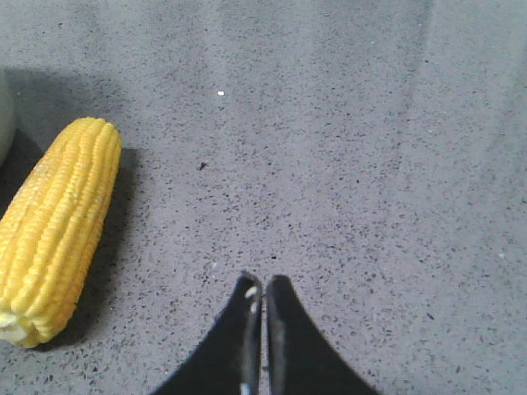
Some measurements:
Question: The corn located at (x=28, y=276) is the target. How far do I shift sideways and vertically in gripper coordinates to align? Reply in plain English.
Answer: Shift 110 mm left and 45 mm down.

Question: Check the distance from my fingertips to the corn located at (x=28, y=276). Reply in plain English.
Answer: Estimated at 148 mm.

